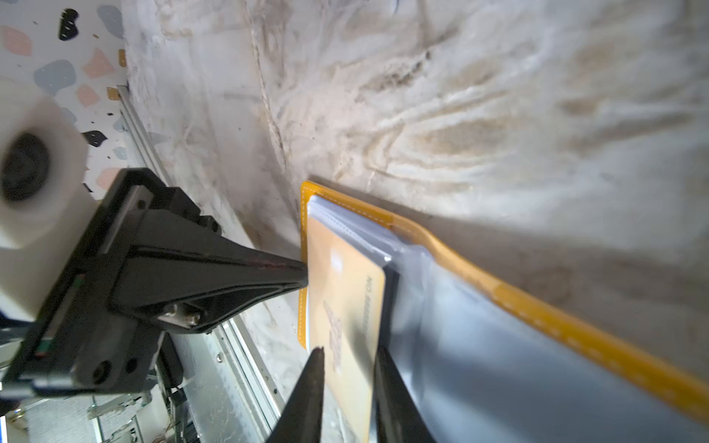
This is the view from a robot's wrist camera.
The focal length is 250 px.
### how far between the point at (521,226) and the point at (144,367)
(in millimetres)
roughly 177 mm

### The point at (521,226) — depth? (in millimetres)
I'd estimate 72 mm.

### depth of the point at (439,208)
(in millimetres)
The camera is 87 mm from the point at (439,208).

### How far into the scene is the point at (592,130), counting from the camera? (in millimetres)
Approximately 59 mm.

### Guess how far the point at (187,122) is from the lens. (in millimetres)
It's roughly 234 mm from the lens.

